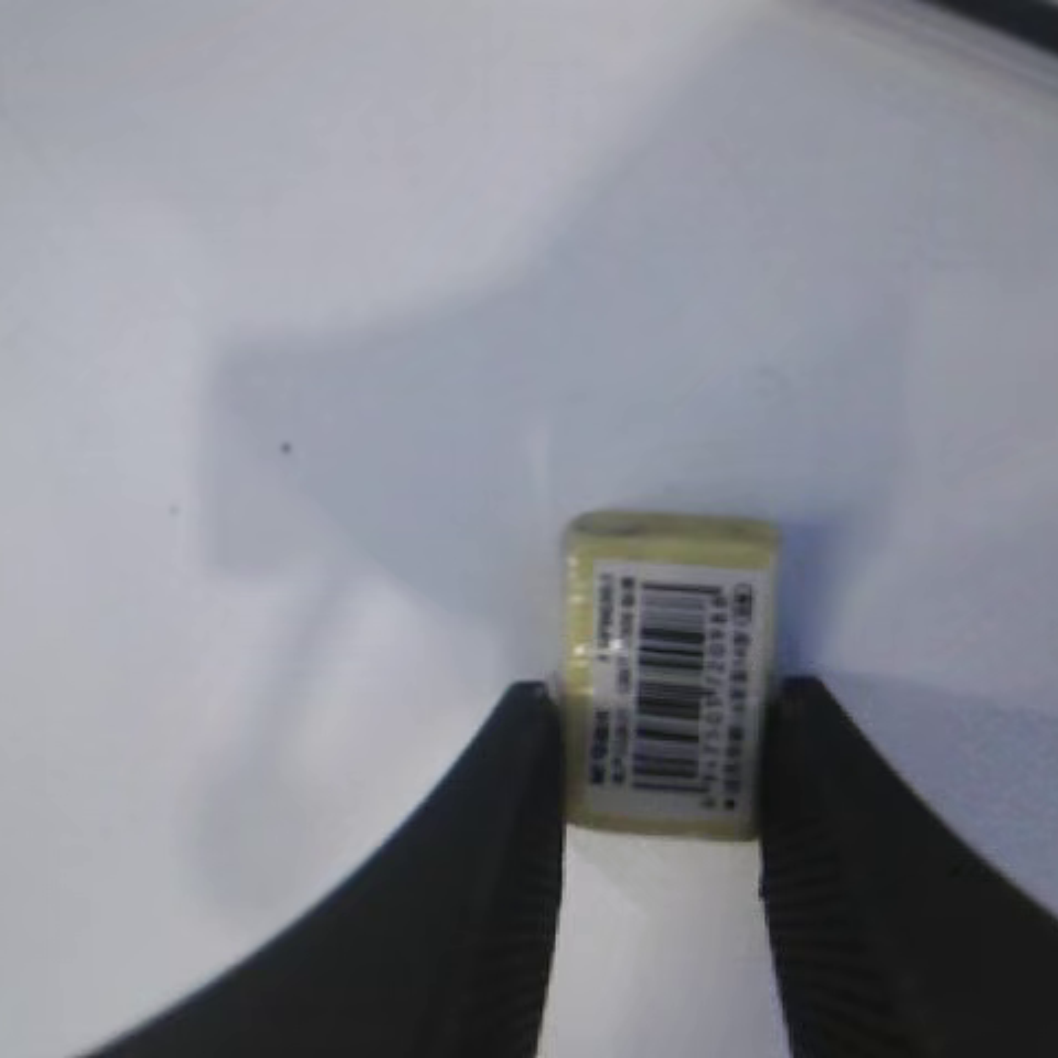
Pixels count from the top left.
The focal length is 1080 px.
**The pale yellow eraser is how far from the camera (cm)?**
I'd estimate 10.8 cm.

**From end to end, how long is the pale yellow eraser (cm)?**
Approximately 3.3 cm.

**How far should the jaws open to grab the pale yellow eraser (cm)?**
2.1 cm wide.

